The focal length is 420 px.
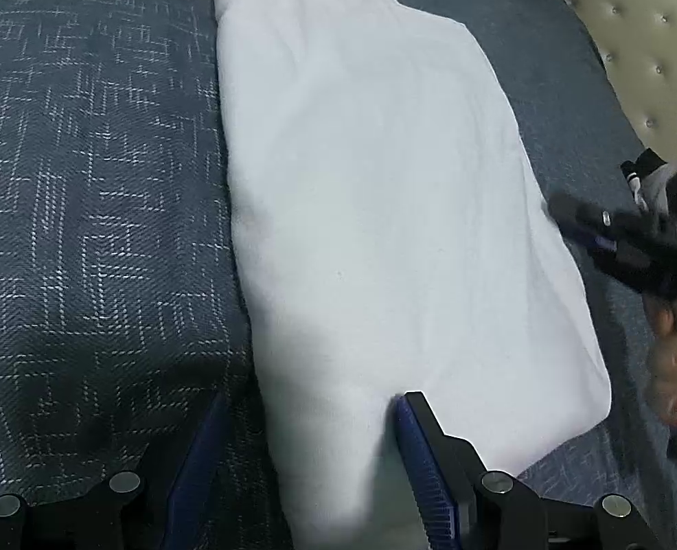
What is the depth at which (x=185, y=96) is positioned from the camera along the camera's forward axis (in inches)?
5.78

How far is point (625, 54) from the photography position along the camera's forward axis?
28.84 inches

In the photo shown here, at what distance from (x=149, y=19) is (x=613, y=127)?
77.1 centimetres

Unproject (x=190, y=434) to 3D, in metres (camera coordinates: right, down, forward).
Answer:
(-0.034, 0.037, 0.088)

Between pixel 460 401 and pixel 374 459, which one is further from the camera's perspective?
pixel 460 401

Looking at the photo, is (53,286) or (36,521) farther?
(53,286)

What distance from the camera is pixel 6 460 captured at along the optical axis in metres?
0.079

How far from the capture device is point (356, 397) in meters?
0.128

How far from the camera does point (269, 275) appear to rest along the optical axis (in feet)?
0.446

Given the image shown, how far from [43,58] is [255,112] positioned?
0.089 meters

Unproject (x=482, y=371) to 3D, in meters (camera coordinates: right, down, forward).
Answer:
(0.062, 0.041, 0.171)

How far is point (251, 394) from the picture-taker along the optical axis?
13.0 centimetres

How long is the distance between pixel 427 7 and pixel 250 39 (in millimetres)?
240

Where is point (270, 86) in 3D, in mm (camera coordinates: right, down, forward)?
(-28, -80, 164)

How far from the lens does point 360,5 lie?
0.227 meters

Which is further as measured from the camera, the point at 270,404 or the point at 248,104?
the point at 248,104

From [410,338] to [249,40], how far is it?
14.4 centimetres

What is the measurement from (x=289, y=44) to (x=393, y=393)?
16.0 cm

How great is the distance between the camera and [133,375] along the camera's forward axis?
4.23 inches

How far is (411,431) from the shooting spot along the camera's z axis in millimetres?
108

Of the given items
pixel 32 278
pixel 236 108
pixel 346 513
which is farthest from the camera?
pixel 236 108

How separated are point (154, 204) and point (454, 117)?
0.183m

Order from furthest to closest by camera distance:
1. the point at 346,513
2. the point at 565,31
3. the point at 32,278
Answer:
the point at 565,31, the point at 346,513, the point at 32,278
